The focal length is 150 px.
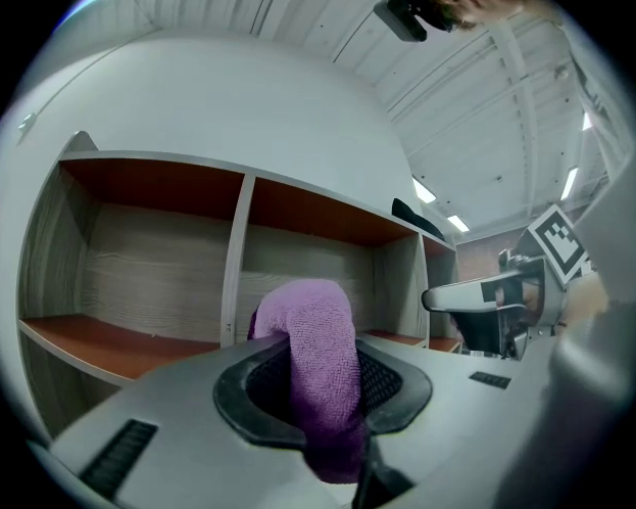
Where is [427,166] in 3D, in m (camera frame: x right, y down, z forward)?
(1.648, -1.342, 1.841)

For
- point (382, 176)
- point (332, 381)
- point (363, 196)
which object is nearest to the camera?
point (332, 381)

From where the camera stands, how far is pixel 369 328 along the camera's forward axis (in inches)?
13.18

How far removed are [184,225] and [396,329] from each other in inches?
17.78

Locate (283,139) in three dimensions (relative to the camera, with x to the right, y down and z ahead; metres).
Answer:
(-0.091, -0.300, 0.342)

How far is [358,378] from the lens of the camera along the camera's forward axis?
0.081 meters

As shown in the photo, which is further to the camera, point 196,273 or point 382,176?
point 382,176

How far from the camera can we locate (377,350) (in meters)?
0.075

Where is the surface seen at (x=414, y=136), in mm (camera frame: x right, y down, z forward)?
(1195, -1465, 1431)

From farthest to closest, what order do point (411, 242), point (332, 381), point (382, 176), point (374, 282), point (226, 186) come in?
point (382, 176) > point (374, 282) > point (411, 242) > point (226, 186) > point (332, 381)

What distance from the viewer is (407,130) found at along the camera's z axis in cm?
137.5

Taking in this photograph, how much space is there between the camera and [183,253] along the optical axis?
20.3 centimetres

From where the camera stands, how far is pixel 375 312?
35.1cm

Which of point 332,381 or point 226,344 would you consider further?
point 226,344

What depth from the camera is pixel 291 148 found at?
0.347 metres

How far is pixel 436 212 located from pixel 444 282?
362.7 cm

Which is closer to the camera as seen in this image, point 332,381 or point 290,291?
point 332,381

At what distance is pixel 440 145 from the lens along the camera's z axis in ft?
4.760

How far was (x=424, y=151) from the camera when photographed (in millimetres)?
1617

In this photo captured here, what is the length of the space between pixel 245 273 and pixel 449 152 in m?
2.752

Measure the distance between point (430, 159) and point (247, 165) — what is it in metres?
2.574

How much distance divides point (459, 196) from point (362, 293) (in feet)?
11.840

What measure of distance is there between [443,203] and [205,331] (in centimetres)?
394.4
